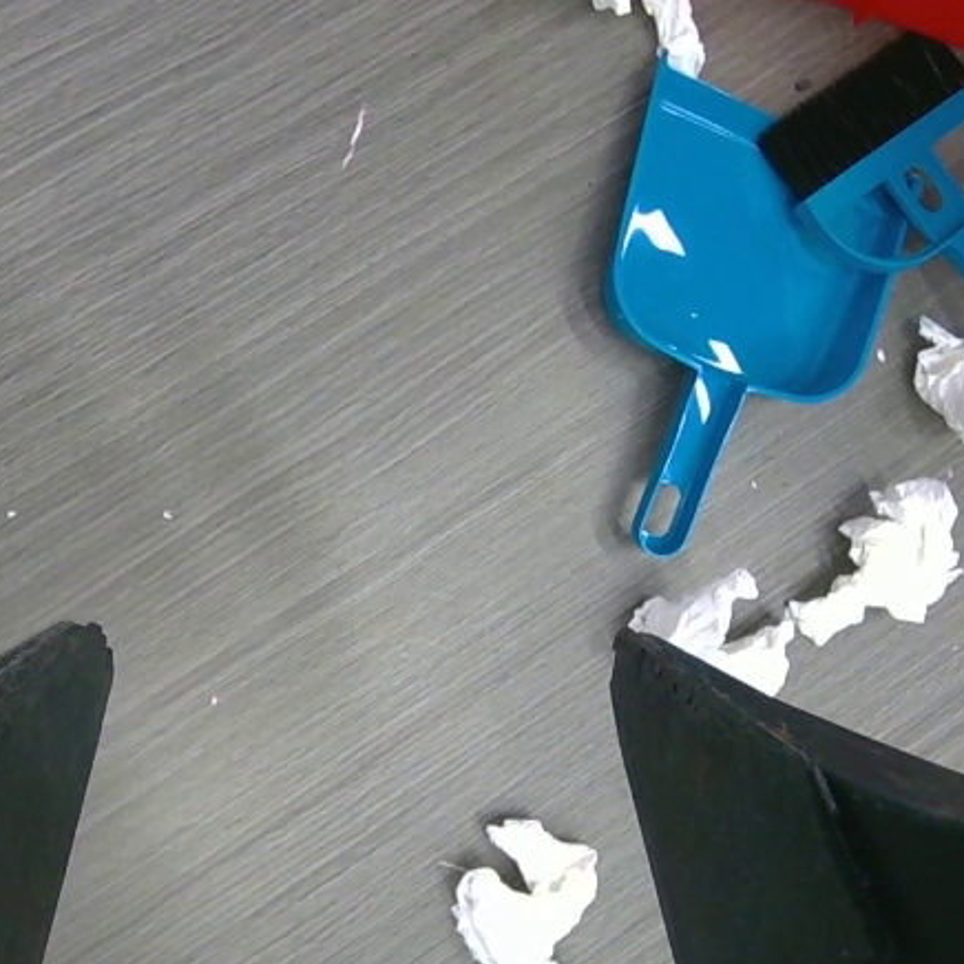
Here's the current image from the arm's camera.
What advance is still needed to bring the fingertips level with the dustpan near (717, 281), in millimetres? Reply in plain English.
Depth-wise, along the approach, the dustpan near (717, 281) lies in front of the fingers by 221mm.
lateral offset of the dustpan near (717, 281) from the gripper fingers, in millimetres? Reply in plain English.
The TCP must translate sideways to align with the dustpan near (717, 281), by 143mm to the right.
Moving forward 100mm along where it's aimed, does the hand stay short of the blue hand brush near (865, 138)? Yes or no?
yes
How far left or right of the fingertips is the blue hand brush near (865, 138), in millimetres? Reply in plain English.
Lining my fingers up with the blue hand brush near (865, 138) takes a sideways move of 204mm to the right.
